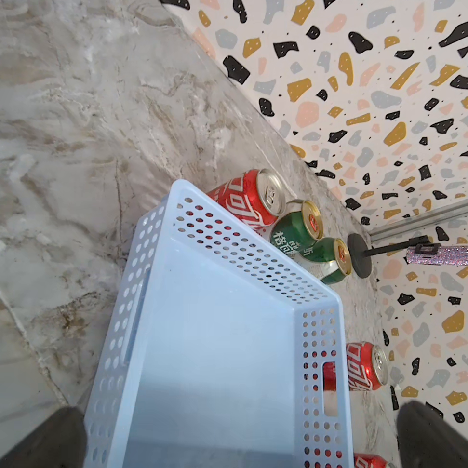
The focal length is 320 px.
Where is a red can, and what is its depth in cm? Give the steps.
Location: (250, 195)
Endpoints: (233, 178), (281, 214)
Apparent span = √((281 − 233)² + (214 − 178)²) = 60 px
Physical span ≈ 6.4 cm
Depth = focal length × physical span ÷ apparent span = 320 × 6.4 ÷ 60 = 34.1 cm
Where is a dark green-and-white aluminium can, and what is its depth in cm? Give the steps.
Location: (324, 259)
Endpoints: (310, 271), (347, 250)
Apparent span = √((347 − 310)² + (271 − 250)²) = 43 px
Physical span ≈ 6.3 cm
Depth = focal length × physical span ÷ apparent span = 320 × 6.3 ÷ 43 = 46.9 cm
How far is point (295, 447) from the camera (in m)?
0.45
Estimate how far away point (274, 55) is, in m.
0.56
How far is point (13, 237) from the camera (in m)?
0.26
